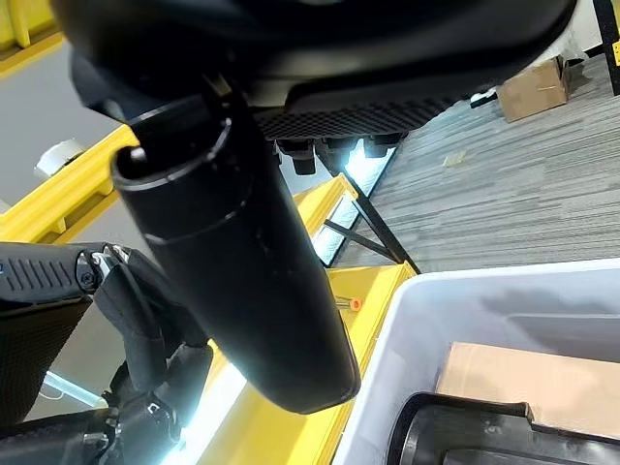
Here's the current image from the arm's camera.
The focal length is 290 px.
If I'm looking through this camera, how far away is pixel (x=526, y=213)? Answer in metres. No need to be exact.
Maybe 1.03 m.

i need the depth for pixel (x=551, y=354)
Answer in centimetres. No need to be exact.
Approximately 41 cm.

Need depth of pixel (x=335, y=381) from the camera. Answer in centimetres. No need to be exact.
Pixel (x=335, y=381) sits about 8 cm away.

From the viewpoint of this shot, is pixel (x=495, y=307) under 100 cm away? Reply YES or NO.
YES

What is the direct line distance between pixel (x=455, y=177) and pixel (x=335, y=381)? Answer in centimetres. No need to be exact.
The distance is about 158 cm.

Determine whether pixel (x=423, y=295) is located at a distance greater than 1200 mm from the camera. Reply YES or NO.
NO

